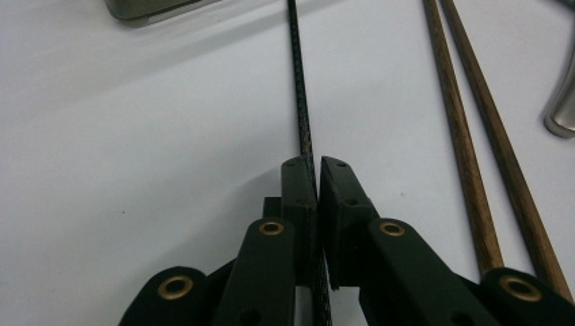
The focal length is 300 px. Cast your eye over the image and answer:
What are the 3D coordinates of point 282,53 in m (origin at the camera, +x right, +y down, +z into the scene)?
(-0.002, -0.055, 0.148)

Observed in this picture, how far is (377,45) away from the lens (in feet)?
0.510

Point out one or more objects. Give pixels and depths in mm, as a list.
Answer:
- thin black chopstick (300, 87): 137 mm

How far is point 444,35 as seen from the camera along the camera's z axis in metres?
0.156

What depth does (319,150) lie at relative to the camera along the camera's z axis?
0.125 metres

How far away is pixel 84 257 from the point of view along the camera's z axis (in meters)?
0.099

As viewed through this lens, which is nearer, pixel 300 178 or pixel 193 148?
pixel 300 178

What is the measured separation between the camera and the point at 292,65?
145 millimetres

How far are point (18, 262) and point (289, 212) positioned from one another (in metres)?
0.094

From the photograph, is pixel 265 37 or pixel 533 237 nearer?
pixel 533 237

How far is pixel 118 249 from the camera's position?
0.101m

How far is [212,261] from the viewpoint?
0.101 meters

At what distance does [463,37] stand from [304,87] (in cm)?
9.6

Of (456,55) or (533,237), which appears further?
(456,55)

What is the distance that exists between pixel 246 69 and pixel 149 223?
0.081 meters

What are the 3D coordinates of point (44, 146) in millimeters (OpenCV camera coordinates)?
(-97, -7, 116)

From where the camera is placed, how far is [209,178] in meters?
0.115

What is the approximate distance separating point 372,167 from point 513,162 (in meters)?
0.063
